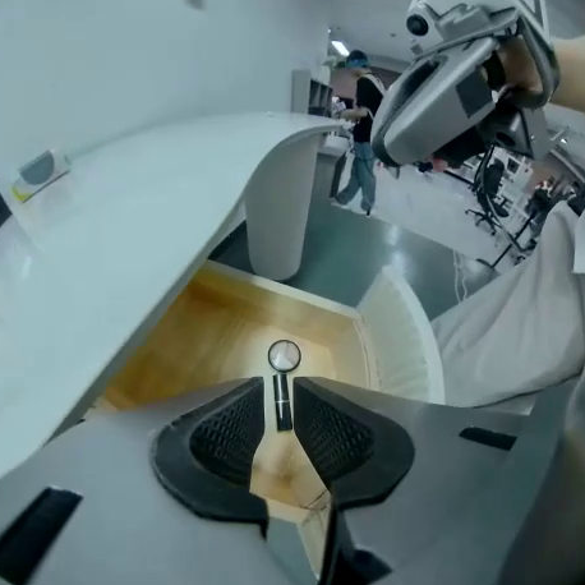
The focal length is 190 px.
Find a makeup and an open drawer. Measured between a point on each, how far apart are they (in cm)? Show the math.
Makeup: at (285, 358), depth ≈ 27.2 cm
Open drawer: at (197, 342), depth ≈ 28.9 cm
Difference in the image plane ≈ 14.0 cm
Depth difference = 28.9 - 27.2 = 1.7 cm
Distance = √(difference in the image plane² + depth difference²) = √(14.0² + 1.7²) = 14.1 cm
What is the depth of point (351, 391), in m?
0.082
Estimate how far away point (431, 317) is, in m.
0.908
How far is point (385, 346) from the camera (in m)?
0.174
